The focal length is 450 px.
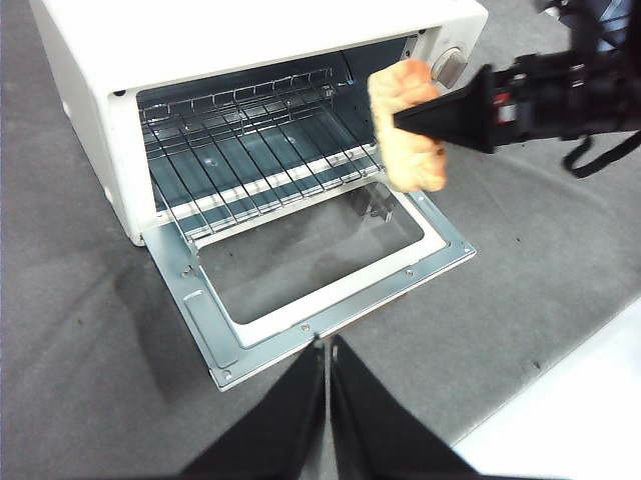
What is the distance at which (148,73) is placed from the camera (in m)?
0.288

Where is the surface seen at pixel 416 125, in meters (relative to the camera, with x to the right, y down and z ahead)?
(0.066, -0.086, 0.341)

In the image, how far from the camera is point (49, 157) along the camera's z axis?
0.486 metres

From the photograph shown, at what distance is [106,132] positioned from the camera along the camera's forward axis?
0.303 meters

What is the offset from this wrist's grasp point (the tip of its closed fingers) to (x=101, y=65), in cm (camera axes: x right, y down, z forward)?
(-14.1, -13.8, 15.9)

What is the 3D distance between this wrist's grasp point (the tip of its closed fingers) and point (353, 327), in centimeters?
32.5

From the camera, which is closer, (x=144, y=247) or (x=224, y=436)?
(x=224, y=436)

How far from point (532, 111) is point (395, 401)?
0.895 ft

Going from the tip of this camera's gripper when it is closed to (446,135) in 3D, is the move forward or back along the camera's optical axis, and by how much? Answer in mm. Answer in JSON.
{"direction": "forward", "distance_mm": 209}

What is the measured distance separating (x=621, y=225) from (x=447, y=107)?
0.424 m

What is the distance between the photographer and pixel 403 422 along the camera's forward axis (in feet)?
0.255

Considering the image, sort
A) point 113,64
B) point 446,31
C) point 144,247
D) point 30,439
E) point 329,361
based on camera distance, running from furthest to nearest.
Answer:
point 144,247, point 446,31, point 30,439, point 113,64, point 329,361

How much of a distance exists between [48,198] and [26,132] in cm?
9.9

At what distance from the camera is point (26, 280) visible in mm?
405

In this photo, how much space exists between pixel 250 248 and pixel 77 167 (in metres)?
0.205

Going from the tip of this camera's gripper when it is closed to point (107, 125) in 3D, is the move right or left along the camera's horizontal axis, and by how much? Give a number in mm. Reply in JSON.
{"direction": "left", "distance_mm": 144}

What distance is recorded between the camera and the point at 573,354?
0.476 meters

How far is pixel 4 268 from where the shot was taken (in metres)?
0.408

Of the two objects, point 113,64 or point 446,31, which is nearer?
point 113,64

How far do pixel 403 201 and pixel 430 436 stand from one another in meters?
0.437

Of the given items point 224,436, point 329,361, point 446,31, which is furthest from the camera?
point 446,31

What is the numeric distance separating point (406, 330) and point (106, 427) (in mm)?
273

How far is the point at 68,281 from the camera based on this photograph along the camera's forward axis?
41.3 cm

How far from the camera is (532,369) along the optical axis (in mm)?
456

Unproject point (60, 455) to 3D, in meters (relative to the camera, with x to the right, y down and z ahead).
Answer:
(-0.197, 0.159, 0.335)

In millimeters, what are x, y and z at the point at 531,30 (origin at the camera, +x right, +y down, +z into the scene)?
(388, -402, 873)

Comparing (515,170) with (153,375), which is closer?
(153,375)
